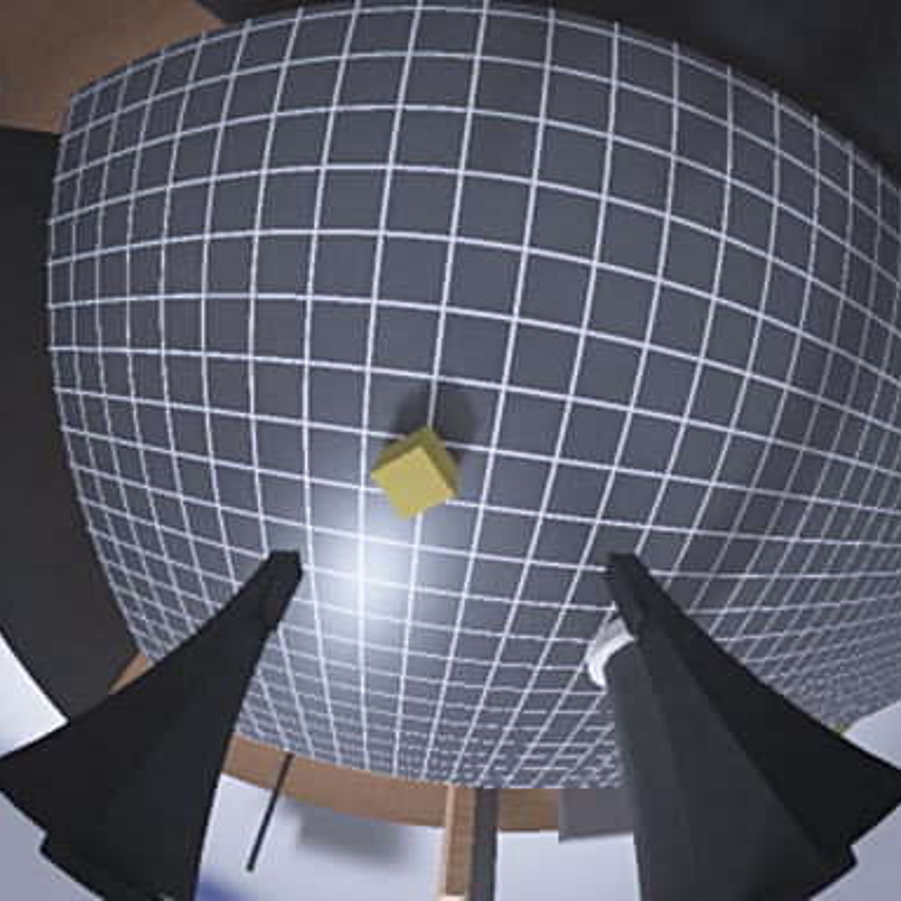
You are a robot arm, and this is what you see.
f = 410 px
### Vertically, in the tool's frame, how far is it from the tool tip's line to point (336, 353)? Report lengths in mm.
up: 43

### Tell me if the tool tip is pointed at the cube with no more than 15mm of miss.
No.

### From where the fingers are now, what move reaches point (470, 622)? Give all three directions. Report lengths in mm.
right: 14, down: 169, forward: 145

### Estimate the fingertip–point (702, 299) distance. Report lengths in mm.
216

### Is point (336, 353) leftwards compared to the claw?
Yes.

